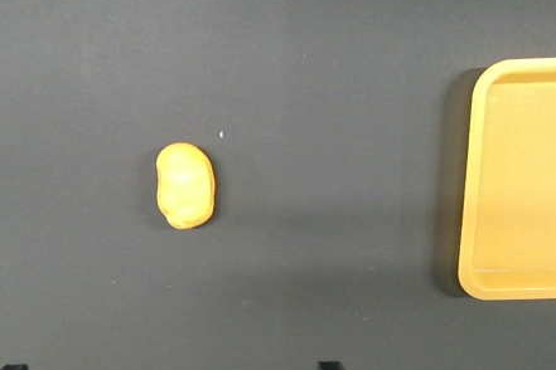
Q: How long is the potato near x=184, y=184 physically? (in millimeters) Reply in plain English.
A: The overall length of the potato near x=184, y=184 works out to 95 mm.
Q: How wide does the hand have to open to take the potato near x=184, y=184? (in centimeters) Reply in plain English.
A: Width-wise, the potato near x=184, y=184 comes in at 6.3 cm.
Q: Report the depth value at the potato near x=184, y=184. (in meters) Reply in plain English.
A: Relative to the camera, the potato near x=184, y=184 sits at a depth of 0.512 m.
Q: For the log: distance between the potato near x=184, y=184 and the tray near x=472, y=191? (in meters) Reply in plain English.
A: In the real scene, the potato near x=184, y=184 and the tray near x=472, y=191 are separated by 0.310 m, point to point.
